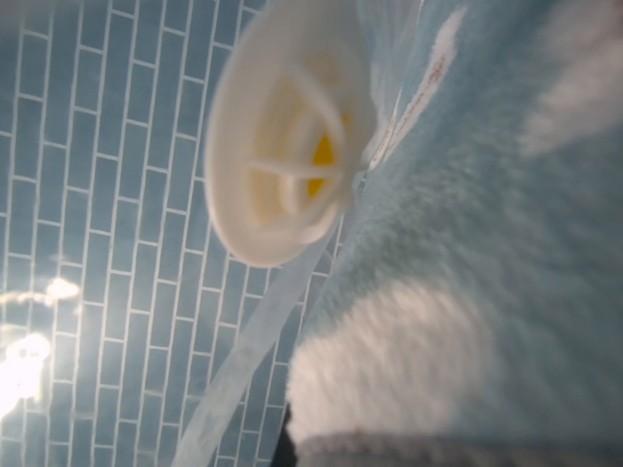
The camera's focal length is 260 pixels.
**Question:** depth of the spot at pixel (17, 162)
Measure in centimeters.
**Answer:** 43.2 cm

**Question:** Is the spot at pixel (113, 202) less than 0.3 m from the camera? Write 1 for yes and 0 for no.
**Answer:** 0

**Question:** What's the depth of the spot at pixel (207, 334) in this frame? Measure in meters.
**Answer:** 0.514 m

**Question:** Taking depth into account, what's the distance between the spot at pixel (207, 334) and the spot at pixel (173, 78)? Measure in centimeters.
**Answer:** 44.5 cm

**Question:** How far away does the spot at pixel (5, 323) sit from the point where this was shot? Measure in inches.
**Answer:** 17.9 in

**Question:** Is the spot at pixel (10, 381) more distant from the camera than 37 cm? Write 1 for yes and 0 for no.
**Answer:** 1

